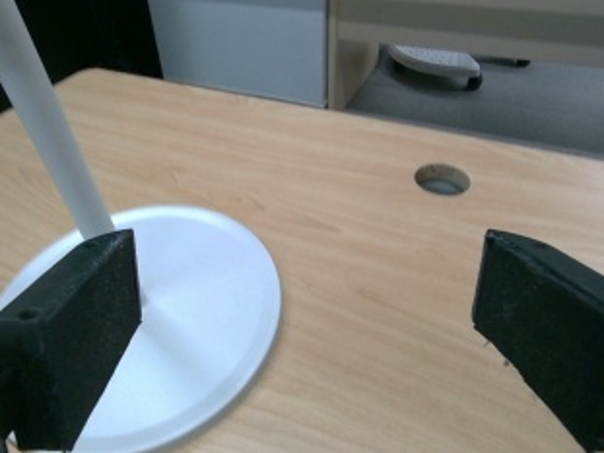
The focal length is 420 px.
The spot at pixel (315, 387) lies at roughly 0.26 metres from the camera.
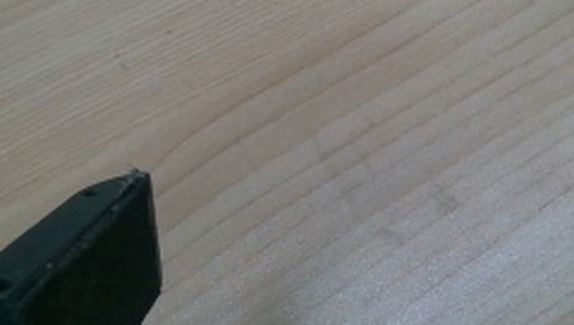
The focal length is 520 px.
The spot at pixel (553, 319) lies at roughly 0.11 metres from the camera.
